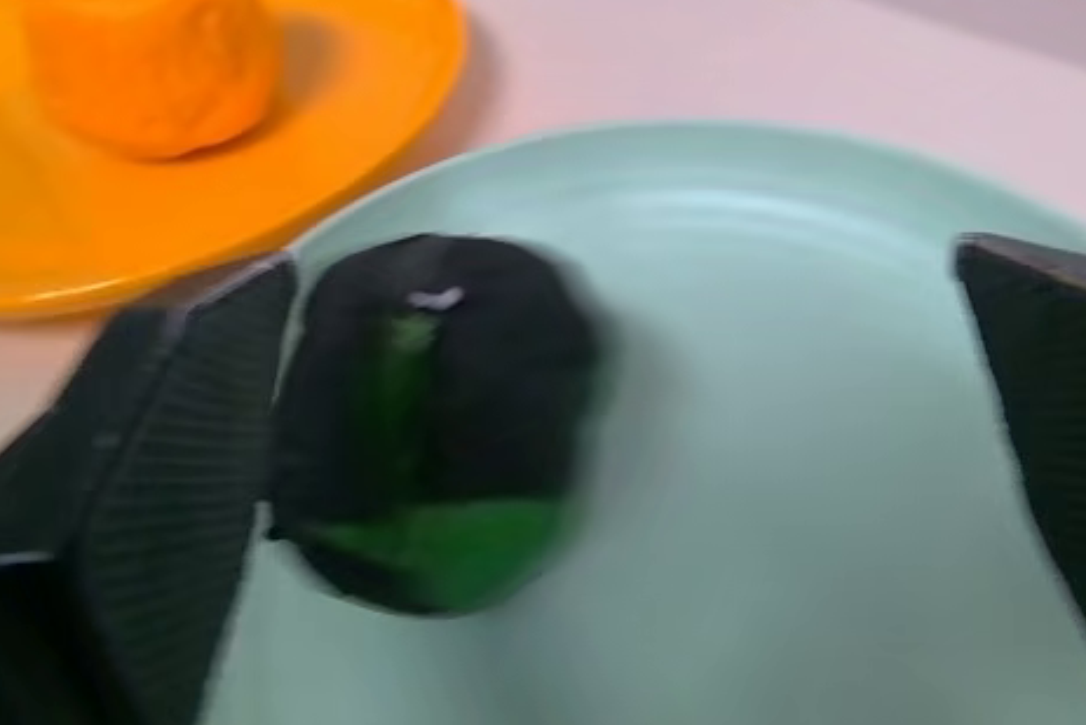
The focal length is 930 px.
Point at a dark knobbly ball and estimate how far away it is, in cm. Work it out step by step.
Position in the image: (439, 418)
Edge pixels: (389, 607), (473, 237)
Span in the image = √((473 - 389)² + (607 - 237)²) = 379 px
Actual span ≈ 6.1 cm
Depth = focal length × actual span / span in the image = 930 × 6.1 / 379 = 15.0 cm
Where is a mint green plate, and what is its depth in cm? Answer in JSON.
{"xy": [824, 348], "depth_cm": 17.8}
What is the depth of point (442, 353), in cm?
14.3
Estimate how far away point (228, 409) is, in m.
0.079
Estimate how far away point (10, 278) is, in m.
0.216
